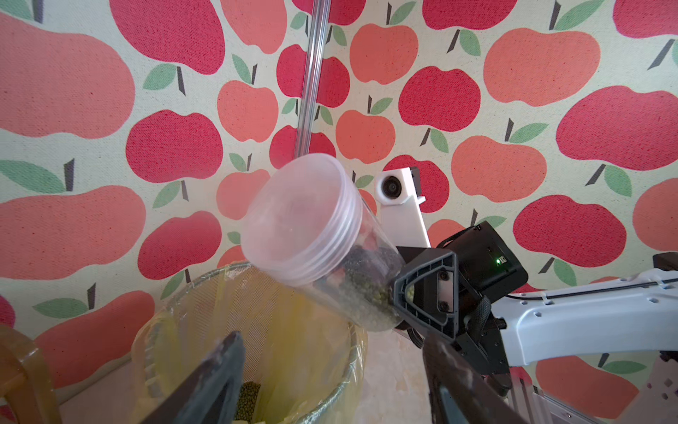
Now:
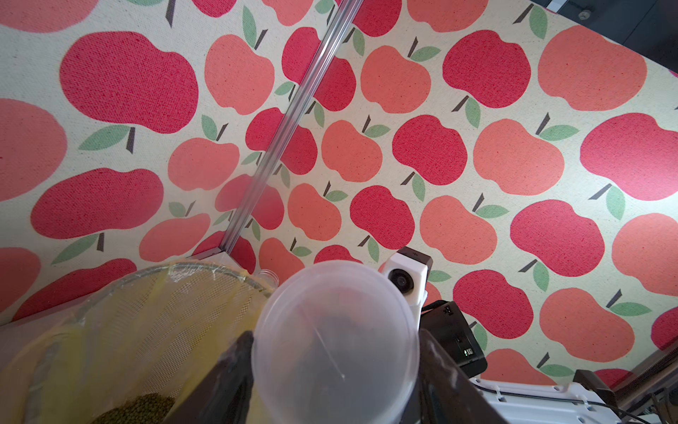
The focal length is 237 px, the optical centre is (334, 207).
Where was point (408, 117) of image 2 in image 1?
[405, 79]
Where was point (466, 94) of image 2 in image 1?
[456, 29]
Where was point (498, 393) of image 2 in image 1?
[544, 299]
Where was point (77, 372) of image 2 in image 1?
[179, 350]
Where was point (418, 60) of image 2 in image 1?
[398, 22]
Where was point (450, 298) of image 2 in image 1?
[512, 239]
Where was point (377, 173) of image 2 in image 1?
[394, 144]
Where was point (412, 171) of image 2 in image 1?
[427, 127]
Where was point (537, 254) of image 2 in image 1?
[602, 158]
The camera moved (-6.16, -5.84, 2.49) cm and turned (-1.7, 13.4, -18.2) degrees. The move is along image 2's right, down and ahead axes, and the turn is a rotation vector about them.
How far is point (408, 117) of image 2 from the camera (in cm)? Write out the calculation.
Same point in image 1: (405, 79)
Lens distortion: small, but non-square pixels can throw off triangulation
Estimated depth ~ 61.6 cm
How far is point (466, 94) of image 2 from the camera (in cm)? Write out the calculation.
Same point in image 1: (456, 29)
Lens distortion: small, but non-square pixels can throw off triangulation
Estimated depth ~ 56.8 cm
